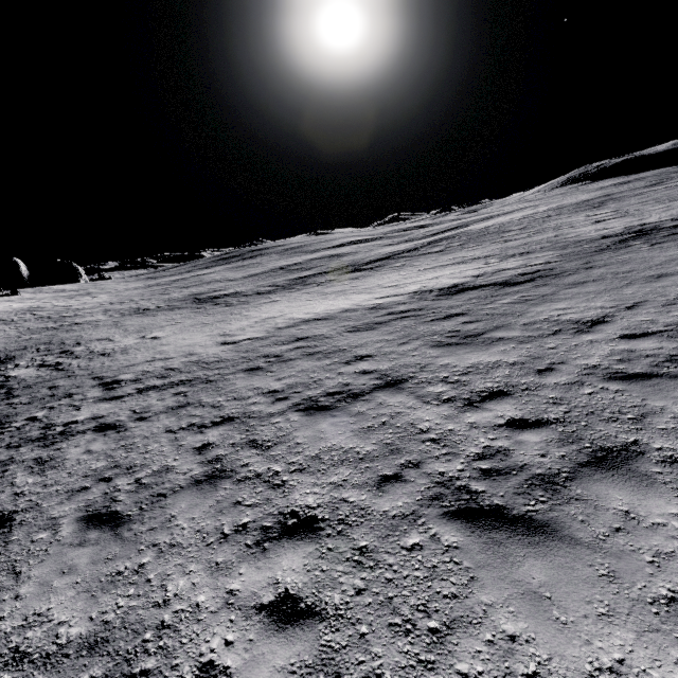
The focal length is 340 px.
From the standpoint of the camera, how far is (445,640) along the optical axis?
9.46 feet

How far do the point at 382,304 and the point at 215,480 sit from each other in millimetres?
11856

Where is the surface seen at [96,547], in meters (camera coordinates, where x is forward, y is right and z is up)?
(4.88, -3.48, -3.00)

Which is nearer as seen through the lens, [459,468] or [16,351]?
[459,468]

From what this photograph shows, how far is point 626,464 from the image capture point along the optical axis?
414 cm

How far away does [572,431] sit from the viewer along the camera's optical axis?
4.89m

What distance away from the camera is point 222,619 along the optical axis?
348 centimetres

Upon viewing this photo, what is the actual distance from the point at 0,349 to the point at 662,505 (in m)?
34.2

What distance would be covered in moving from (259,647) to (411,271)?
72.7 ft

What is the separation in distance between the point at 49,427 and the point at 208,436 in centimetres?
638

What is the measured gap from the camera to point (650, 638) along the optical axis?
8.52 ft

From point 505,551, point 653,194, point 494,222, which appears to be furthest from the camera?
point 494,222

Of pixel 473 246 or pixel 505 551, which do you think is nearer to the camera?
pixel 505 551

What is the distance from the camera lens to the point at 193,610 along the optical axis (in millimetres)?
3641

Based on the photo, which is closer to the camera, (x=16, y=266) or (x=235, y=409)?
(x=235, y=409)

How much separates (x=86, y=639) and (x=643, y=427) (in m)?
7.22

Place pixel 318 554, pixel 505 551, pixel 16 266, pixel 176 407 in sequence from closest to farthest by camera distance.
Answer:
1. pixel 505 551
2. pixel 318 554
3. pixel 176 407
4. pixel 16 266

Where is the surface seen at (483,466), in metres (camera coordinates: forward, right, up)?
(4.66, 1.99, -1.75)

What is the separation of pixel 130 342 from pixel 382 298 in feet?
48.5

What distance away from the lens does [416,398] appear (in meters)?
6.85

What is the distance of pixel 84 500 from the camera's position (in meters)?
6.06

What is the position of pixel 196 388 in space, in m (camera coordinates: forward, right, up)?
(10.42, -4.38, -1.51)

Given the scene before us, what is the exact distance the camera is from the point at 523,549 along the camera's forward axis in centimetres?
346
